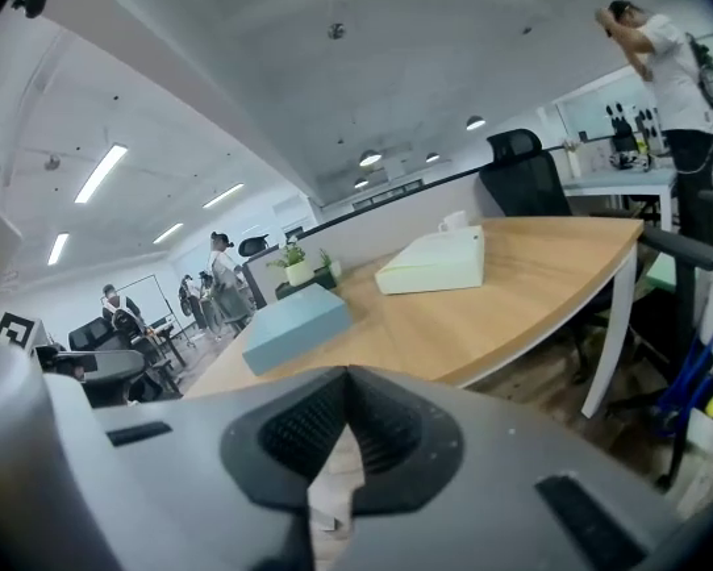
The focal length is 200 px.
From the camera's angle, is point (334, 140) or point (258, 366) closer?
point (258, 366)

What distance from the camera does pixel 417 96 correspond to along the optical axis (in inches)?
123.39

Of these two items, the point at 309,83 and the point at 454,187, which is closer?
the point at 454,187

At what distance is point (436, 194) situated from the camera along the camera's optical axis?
905mm

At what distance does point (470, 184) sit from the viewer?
0.90 metres

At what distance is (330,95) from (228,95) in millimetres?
2664

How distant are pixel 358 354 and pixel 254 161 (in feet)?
17.67

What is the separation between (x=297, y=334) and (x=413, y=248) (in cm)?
41.5

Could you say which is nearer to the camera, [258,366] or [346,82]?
[258,366]

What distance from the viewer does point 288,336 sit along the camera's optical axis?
0.38 meters

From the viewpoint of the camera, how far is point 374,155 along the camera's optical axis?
149.70 inches

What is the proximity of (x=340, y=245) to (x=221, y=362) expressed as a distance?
701 millimetres

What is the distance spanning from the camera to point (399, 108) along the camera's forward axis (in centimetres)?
345.6

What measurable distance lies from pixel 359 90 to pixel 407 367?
4369mm

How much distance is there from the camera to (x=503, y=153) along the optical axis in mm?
763

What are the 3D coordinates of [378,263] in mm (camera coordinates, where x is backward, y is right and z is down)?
(-880, 98, -97)

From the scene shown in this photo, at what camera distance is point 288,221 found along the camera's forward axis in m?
5.06

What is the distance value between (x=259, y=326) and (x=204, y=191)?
565.0cm

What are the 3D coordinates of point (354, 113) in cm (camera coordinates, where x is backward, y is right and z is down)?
(-330.5, -0.3, -362.2)

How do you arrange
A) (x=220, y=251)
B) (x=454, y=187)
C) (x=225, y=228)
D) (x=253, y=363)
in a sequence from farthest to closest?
(x=225, y=228)
(x=220, y=251)
(x=454, y=187)
(x=253, y=363)

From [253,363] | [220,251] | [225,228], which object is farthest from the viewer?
[225,228]

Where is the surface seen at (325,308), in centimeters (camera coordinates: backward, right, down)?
(-41.6, -6.5, 4.9)

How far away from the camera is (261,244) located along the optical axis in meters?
1.51
